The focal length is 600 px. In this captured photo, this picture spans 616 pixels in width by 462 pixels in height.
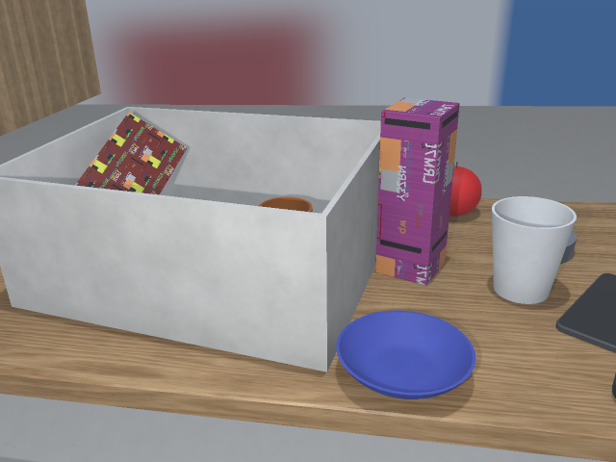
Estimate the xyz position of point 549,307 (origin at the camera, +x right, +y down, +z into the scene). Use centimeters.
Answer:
(27.1, 8.6, 69.8)

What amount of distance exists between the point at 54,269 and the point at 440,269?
0.469 meters

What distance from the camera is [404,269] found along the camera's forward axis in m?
0.750

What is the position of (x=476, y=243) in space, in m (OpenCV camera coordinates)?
(0.230, 0.018, 0.839)

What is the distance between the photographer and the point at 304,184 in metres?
0.851

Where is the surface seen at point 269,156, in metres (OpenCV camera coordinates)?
(-0.055, -0.106, 0.849)

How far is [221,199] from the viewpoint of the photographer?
905 mm

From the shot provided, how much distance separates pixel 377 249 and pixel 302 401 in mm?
255

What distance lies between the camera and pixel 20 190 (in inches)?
24.62

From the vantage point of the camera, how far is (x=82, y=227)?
621 millimetres

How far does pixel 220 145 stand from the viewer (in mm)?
866

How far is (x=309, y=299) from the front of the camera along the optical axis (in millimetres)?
569

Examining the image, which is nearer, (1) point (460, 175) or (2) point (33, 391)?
(2) point (33, 391)

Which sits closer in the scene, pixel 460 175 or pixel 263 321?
pixel 263 321

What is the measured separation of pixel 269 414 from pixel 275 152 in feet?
1.293

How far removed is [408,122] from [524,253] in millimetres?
190

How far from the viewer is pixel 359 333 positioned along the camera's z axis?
24.65 inches

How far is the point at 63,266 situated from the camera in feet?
2.148

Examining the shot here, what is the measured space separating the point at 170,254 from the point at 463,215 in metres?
0.496

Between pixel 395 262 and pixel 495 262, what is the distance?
11.6 centimetres
